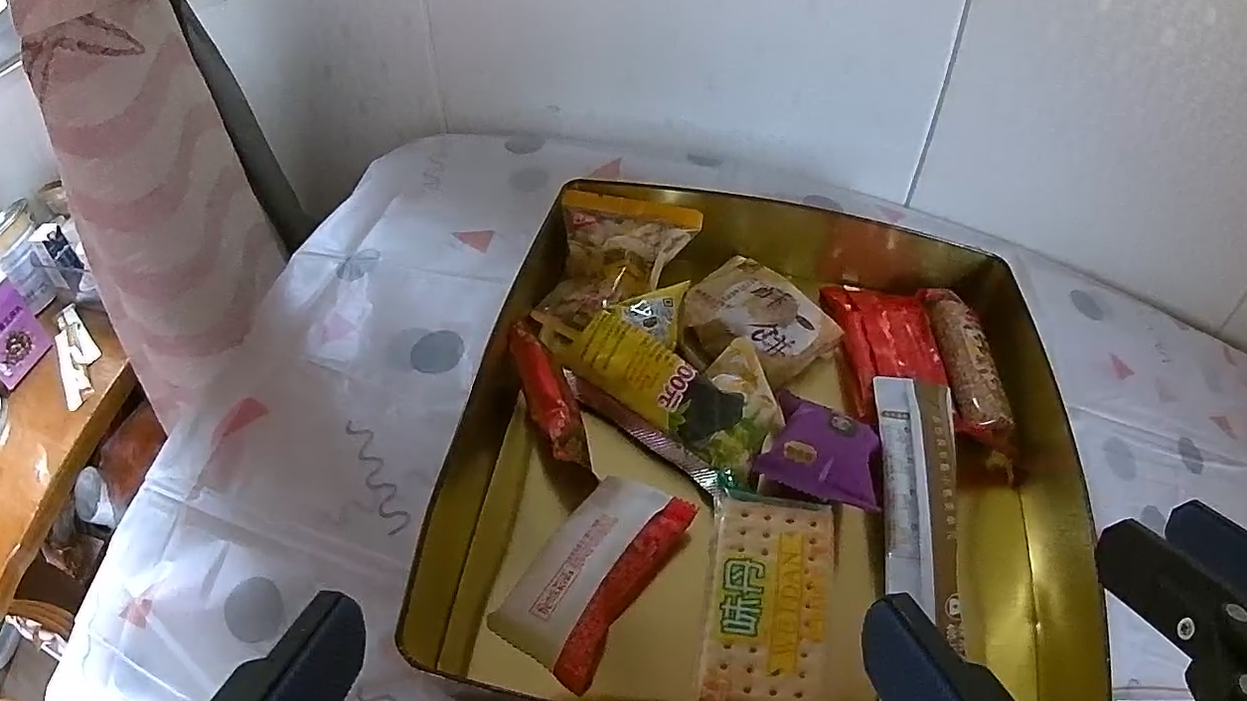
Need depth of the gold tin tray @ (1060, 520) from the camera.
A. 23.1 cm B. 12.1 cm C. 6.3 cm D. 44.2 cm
A
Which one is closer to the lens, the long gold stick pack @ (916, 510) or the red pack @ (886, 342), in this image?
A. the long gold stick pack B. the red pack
A
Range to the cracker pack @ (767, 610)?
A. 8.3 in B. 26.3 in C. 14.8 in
A
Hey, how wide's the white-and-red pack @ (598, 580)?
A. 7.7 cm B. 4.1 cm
B
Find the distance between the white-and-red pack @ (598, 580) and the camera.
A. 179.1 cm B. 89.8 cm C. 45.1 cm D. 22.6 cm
D
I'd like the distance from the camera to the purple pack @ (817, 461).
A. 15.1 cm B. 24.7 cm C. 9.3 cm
B
